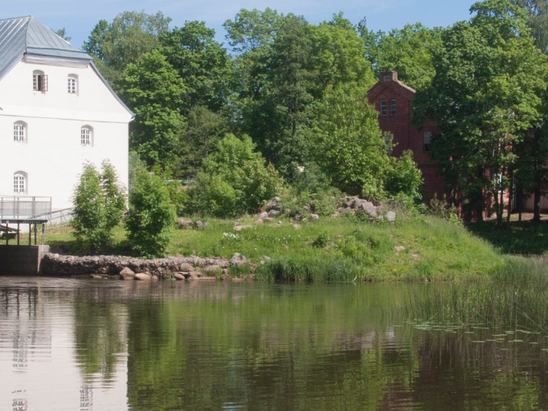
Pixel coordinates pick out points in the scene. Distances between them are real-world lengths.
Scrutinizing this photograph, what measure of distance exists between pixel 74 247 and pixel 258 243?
24.2ft

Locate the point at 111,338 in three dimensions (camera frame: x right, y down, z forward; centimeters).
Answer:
(-313, 256, 2089)

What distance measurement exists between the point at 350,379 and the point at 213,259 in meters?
26.0

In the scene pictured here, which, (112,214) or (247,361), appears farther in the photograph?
(112,214)

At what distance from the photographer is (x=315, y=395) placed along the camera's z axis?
14.1 metres

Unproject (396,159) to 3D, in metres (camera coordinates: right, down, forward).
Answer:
(6.23, -2.35, 56.10)

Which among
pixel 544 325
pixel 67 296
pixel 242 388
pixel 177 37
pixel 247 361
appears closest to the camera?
pixel 242 388

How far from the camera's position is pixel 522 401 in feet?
45.0

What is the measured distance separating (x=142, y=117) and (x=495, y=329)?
1982 inches

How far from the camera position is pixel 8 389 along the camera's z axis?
14.4 metres

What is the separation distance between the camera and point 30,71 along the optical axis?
4983 centimetres

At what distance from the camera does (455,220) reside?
158 feet

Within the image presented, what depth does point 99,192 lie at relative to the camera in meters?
42.8

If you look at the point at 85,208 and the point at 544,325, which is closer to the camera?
the point at 544,325

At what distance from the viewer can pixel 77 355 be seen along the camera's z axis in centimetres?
1824

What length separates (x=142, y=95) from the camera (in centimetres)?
7000

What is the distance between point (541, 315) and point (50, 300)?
14320 millimetres

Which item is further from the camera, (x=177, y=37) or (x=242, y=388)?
(x=177, y=37)

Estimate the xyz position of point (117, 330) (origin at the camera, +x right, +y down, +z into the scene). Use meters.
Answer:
(-3.24, 2.59, 22.51)

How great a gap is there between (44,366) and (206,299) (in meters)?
14.2

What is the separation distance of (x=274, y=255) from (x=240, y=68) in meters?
36.2

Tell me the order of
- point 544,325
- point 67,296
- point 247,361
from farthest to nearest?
point 67,296 > point 544,325 > point 247,361

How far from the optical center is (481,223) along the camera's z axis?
59.9 metres
